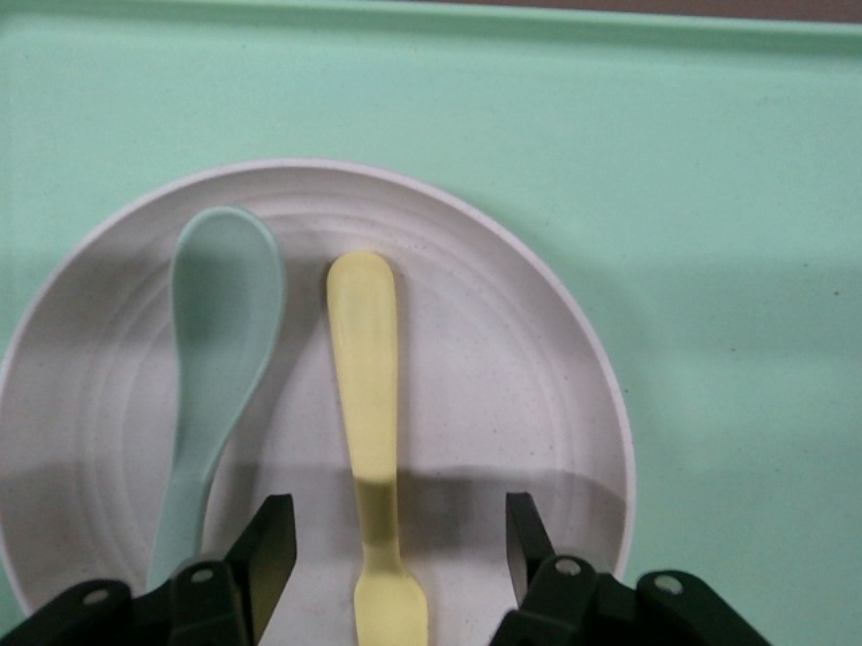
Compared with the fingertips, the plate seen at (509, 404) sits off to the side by 36 mm right.
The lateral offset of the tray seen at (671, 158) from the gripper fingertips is 87 mm right.
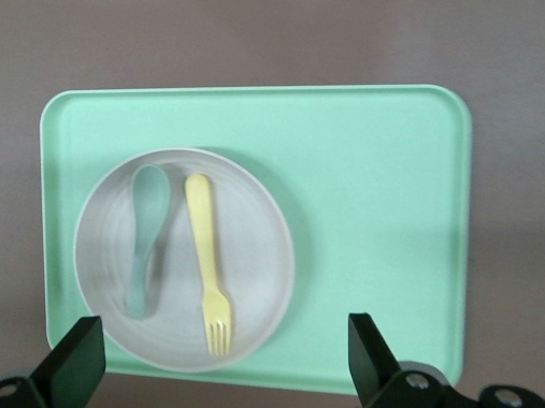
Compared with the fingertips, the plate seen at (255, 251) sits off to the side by 14 mm right.
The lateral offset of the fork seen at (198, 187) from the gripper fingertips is 36 mm left.
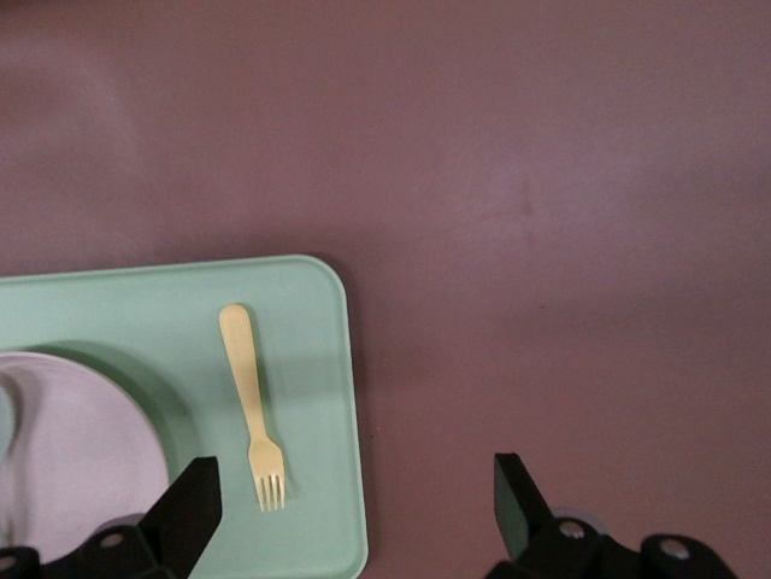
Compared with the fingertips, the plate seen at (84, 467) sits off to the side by 219 mm left.
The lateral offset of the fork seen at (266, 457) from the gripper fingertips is 80 mm left.
